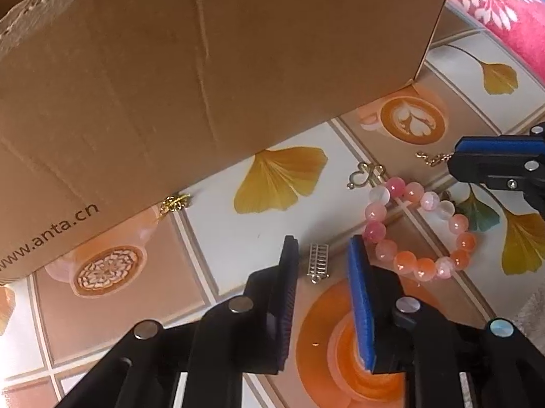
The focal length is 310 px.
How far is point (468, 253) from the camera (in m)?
0.128
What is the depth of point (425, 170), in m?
0.158
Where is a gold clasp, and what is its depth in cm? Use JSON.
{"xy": [364, 175], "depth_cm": 15.3}
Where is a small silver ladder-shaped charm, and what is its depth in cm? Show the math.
Position in the image: (318, 262)
Edge pixels: (317, 244), (317, 283)
Apparent span = 283 - 244 = 39 px
Physical span ~ 1.7 cm
Distance = focal length * physical span / apparent span = 310 * 1.7 / 39 = 13.5 cm
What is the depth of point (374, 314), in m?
0.075
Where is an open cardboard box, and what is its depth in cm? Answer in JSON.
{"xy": [177, 77], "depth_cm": 9.1}
